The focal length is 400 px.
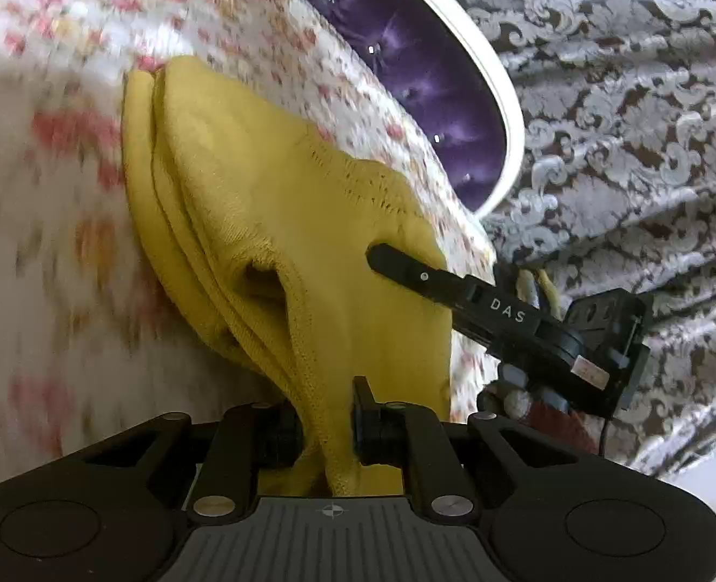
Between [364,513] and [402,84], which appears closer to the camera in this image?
[364,513]

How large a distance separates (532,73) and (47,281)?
74.0 centimetres

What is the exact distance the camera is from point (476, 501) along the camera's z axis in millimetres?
61

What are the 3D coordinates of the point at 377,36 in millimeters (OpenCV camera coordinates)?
(33, -352, 478)

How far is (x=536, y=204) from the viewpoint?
2.512 ft

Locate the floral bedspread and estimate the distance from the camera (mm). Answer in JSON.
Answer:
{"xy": [12, 205], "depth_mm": 90}

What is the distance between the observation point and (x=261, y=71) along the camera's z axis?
0.285m

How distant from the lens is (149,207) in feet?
0.471

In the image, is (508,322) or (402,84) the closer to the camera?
(508,322)

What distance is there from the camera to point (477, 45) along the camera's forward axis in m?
0.518

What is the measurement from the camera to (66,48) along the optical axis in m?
0.132

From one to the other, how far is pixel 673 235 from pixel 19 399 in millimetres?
1018

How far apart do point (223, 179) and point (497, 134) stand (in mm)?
606

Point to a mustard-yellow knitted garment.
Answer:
(283, 216)

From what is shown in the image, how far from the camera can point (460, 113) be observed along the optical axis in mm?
577

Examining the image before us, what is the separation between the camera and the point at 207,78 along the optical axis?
0.180 m

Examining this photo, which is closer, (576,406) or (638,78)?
(576,406)

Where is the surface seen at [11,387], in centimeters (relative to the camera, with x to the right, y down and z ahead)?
(-9.2, 2.6, 7.6)

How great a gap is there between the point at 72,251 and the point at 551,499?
0.151m
